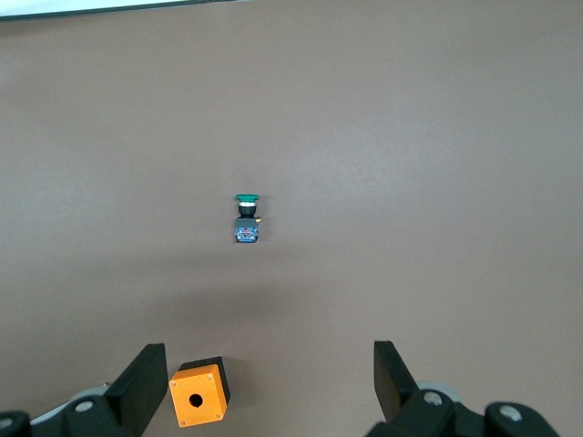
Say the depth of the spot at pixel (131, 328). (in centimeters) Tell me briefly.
It's about 61.3 cm away.
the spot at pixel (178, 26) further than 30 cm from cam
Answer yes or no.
yes
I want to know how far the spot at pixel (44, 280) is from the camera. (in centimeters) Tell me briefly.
61.3 cm, roughly.
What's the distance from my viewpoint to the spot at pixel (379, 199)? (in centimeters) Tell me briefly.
Its depth is about 58.9 cm.
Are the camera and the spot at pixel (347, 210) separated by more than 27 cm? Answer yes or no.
yes
